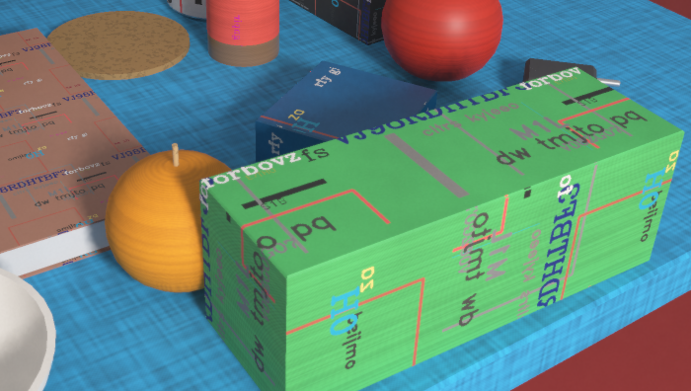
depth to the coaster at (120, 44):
64 cm
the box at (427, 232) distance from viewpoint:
38 cm
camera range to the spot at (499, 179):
40 cm
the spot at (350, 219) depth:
37 cm
